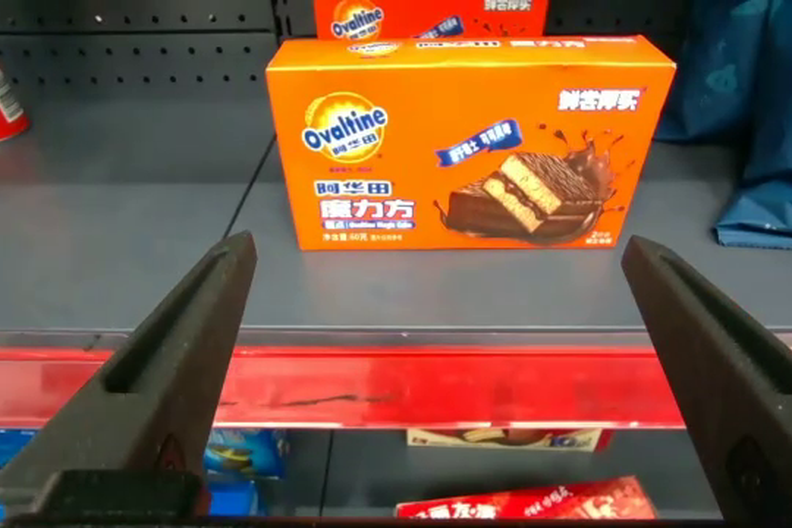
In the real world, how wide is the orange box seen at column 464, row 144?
Approximately 108 millimetres.
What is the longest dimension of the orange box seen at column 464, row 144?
Looks like 184 millimetres.
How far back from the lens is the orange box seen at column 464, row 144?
Maybe 238 millimetres.
